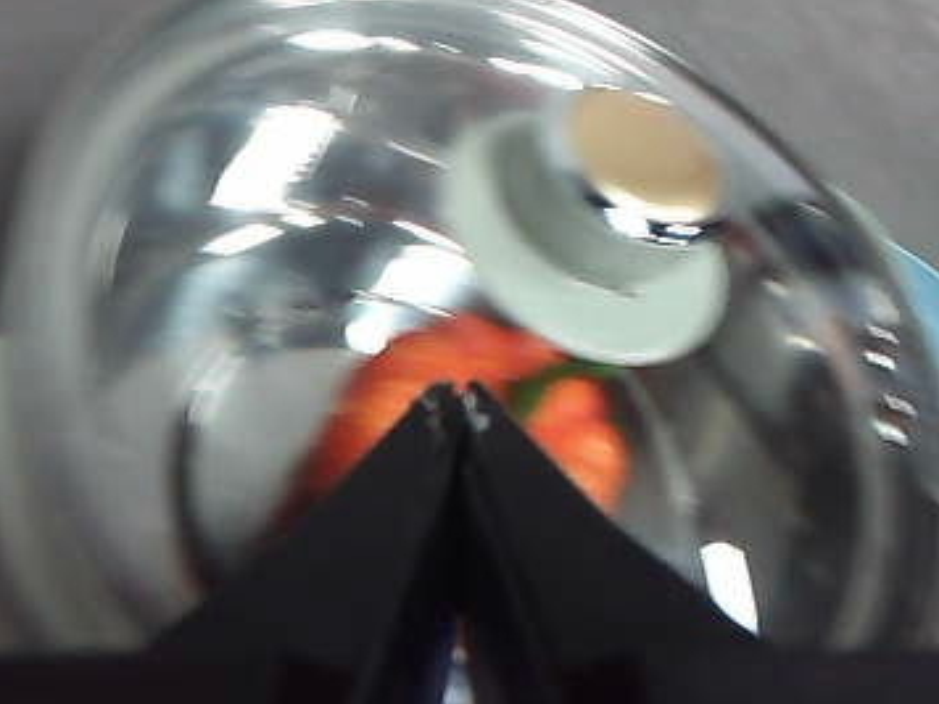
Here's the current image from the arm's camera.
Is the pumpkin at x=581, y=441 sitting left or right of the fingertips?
It's right for the pumpkin at x=581, y=441.
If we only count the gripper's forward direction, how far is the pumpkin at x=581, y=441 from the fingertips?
Something like 6.5 inches.
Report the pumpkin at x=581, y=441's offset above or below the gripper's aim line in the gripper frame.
Move 4.0 inches down.
